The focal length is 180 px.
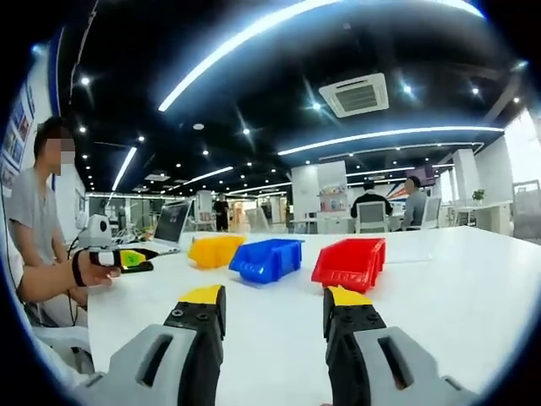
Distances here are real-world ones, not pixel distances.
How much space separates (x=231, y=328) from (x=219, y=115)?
3.30 m

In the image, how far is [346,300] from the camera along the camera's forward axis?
0.08 m

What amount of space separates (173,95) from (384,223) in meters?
3.54

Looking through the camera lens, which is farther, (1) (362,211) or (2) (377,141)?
(2) (377,141)

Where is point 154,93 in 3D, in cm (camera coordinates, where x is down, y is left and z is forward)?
(-168.8, 181.7, 184.3)

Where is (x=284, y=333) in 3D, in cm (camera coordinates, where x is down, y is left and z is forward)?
(16.4, -1.3, 18.3)

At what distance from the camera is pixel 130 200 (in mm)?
4493

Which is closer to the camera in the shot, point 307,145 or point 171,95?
point 171,95

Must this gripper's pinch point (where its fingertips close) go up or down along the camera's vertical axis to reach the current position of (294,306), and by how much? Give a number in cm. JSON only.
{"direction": "down", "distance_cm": 11.2}

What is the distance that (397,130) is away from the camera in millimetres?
3023

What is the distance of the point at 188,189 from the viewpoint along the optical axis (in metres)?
5.25

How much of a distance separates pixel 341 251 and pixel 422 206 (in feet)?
6.88

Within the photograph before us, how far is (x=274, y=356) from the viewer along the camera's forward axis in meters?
0.14

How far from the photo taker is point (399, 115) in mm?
2596

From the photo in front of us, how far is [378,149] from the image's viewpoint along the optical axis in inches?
168.44

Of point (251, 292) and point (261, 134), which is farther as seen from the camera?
point (261, 134)

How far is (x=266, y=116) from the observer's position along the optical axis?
9.828 ft

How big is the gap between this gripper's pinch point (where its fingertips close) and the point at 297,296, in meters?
0.20

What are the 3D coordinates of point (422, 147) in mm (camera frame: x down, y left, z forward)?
(-1706, -4416, 3736)

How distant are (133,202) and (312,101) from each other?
582.4cm

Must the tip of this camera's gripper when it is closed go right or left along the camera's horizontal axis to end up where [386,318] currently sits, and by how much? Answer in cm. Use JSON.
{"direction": "right", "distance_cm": 14.3}

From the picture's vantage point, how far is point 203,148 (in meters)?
3.98

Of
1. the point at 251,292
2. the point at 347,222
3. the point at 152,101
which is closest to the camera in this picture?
the point at 251,292

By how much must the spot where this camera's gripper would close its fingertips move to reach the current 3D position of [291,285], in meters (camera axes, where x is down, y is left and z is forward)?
(0.117, -0.025, 0.224)

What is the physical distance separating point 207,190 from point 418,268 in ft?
18.02

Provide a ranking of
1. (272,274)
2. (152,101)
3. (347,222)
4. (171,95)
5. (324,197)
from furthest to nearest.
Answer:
1. (324,197)
2. (347,222)
3. (152,101)
4. (171,95)
5. (272,274)

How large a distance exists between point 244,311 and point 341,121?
12.083 feet
